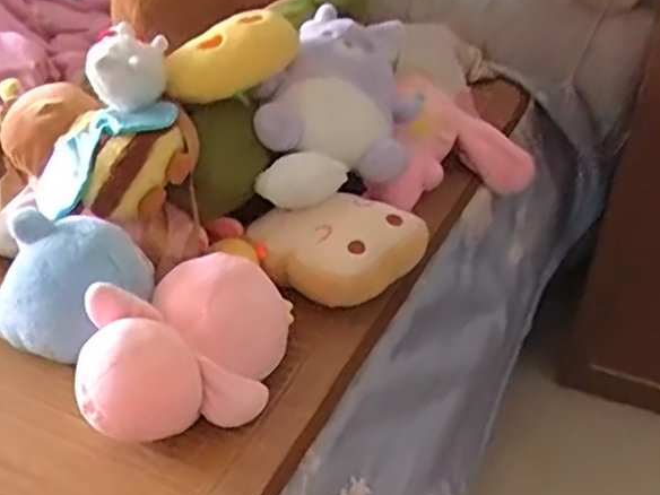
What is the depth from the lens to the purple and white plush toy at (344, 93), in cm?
88.1
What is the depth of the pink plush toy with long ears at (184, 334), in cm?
69.4
